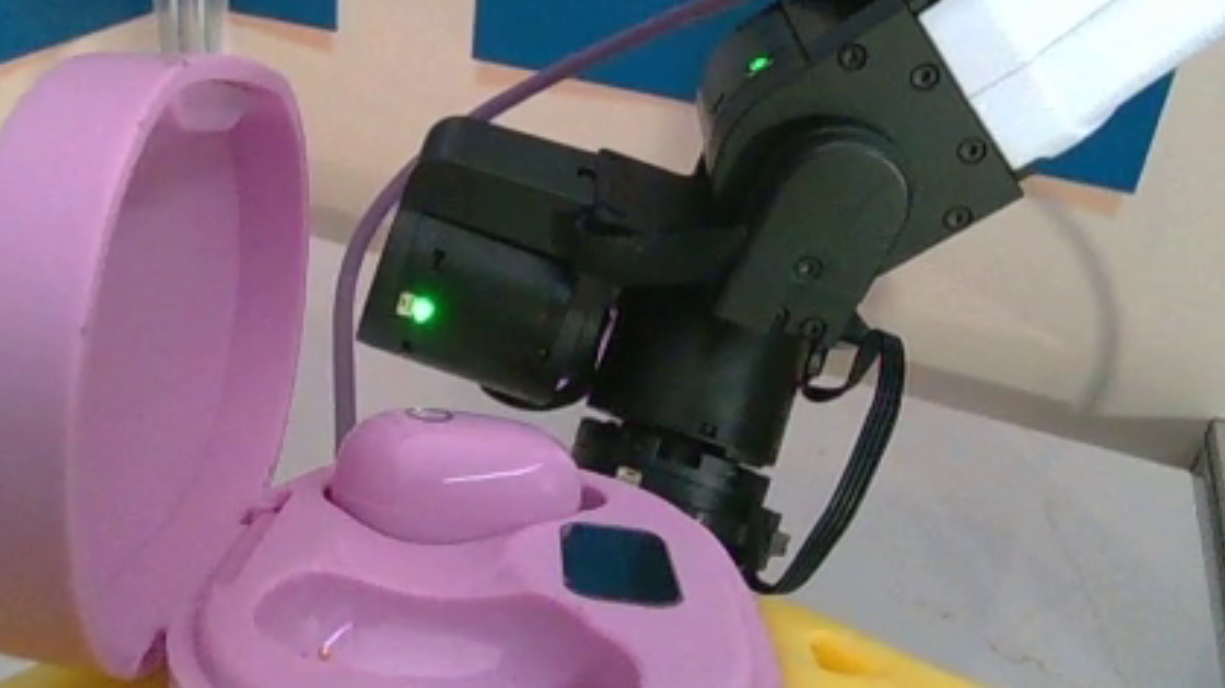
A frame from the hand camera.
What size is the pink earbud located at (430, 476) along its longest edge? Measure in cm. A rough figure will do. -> Somewhere around 2 centimeters.
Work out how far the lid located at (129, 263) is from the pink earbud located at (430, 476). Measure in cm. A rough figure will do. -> 3 centimeters or so.
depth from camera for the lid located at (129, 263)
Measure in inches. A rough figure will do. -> Approximately 3 inches.
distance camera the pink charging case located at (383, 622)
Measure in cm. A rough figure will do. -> That's 8 centimeters.
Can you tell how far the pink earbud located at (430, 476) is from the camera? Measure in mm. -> 88 millimeters.
